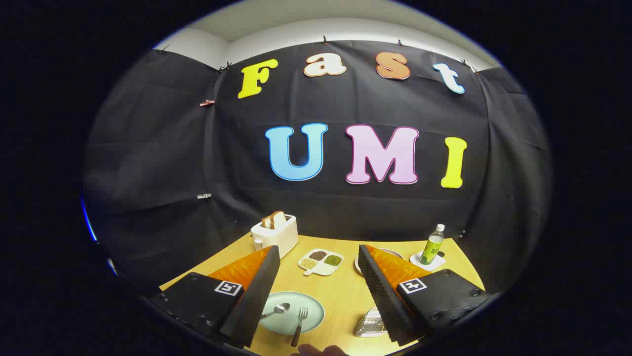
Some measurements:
Query: Depth of the green bottle at column 433, row 244 from the viewer?
(A) 24 cm (B) 83 cm (C) 13 cm (D) 44 cm
Result: D
Query: Say whether the white toaster at column 275, row 235 sits closer to the lens than the tabletop at column 345, row 291 does.
(A) No (B) Yes
Result: A
Query: am i right that the surface at column 377, row 75 is further from camera than the surface at column 203, row 203
(A) No (B) Yes
Result: A
Query: What distance is the surface at column 413, row 183 from the camera at?
(A) 72 cm (B) 46 cm
Result: A
Query: distance from camera to the surface at column 445, row 147?
(A) 31 cm (B) 15 cm (C) 64 cm
Result: C
Query: Check if the surface at column 251, row 182 is closer to camera than the surface at column 399, row 114.
(A) No (B) Yes
Result: A
Query: So how far is the surface at column 203, row 203 from the white toaster at column 275, row 235?
(A) 151 cm (B) 70 cm
Result: B
